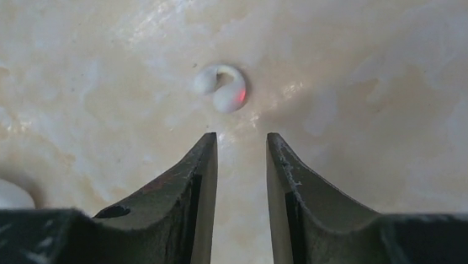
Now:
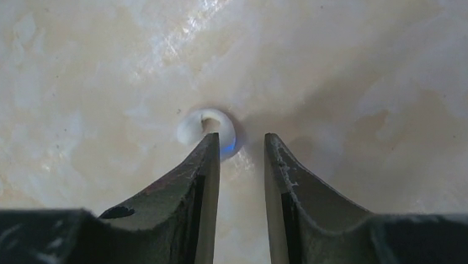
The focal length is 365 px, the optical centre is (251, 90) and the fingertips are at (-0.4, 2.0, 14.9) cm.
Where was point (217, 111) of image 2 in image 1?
[232, 67]
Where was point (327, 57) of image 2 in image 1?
[332, 30]
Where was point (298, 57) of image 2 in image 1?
[307, 27]
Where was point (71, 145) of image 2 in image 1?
[86, 89]
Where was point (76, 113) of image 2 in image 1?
[94, 60]
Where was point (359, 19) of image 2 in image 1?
[363, 1]
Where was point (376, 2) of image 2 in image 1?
out of view
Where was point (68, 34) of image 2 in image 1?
out of view
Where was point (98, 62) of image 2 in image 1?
[121, 15]
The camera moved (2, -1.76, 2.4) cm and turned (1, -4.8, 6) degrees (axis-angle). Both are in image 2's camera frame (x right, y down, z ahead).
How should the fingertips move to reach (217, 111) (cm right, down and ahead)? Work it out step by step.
Match in image 1: (232, 67)
Lens distortion: small
Without the rotation = (232, 67) rotated by (-1, 4.8, -6) degrees = (261, 74)
Disparity in x = 261 - 217 = 44 px
Pixels from centre = 261 - 251 = 10 px
Depth = (focal length * move right - pixels from centre * move ahead) / disparity = (365 * 2 - 10 * 2.4) / 44 = (730 - 24) / 44 = 706 / 44 = 16.0 cm
Right of the camera = (x - centre x) * depth / focal length = (217 - 251) * 16.0 / 365 = -1.5 cm
Down from the camera = (y - centre y) * depth / focal length = (111 - 90) * 16.0 / 365 = 0.9 cm
Offset = (right, down, depth) - fingertips = (-1.5, 0.9, 16.0) - (-0.4, 2.0, 14.9) = (-1.1, -1.1, 1.1) cm
Between the fingers? no
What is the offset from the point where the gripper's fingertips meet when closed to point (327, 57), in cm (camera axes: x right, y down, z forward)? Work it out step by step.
Match in image 1: (332, 30)
Lens distortion: small
Without the rotation = (332, 30) rotated by (-1, 4.8, -6) degrees = (358, 25)
Disparity in y = 25 - 57 = -32 px
Pixels from centre = 25 - 90 = -65 px
Depth = (focal length * move down - pixels from centre * move ahead) / disparity = (365 * (-1.76) - (-65) * 2.4) / (-32) = (-642.4 - (-156)) / (-32) = -486.4 / (-32) = 15.2 cm
Right of the camera = (x - centre x) * depth / focal length = (327 - 251) * 15.2 / 365 = 3.2 cm
Down from the camera = (y - centre y) * depth / focal length = (57 - 90) * 15.2 / 365 = -1.4 cm
Offset = (right, down, depth) - fingertips = (3.2, -1.4, 15.2) - (-0.4, 2.0, 14.9) = (3.6, -3.4, 0.3) cm
Between the fingers? no
